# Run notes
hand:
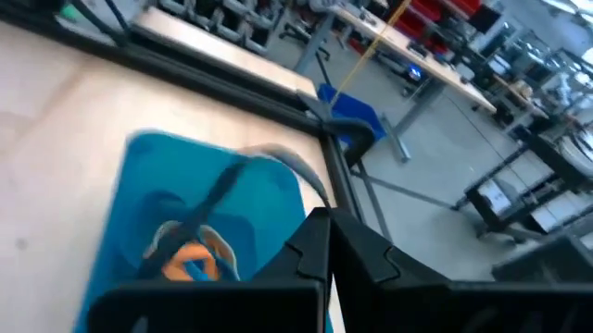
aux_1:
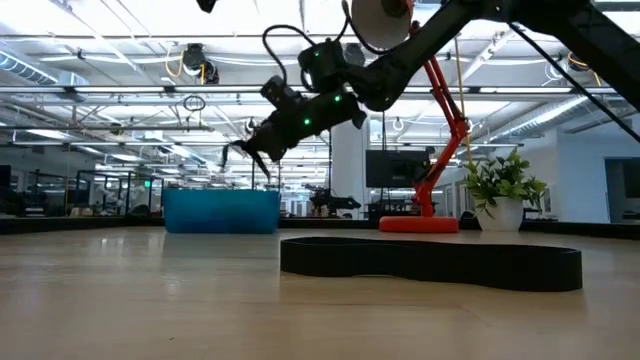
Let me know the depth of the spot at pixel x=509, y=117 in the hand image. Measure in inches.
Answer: 203.9 in
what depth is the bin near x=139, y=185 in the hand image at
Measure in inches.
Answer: 7.9 in
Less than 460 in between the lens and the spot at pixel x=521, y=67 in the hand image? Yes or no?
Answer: Yes
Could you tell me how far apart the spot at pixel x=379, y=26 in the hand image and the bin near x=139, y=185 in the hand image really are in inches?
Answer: 85.2 in
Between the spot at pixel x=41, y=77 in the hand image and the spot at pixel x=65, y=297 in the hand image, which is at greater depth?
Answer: The spot at pixel x=41, y=77 in the hand image
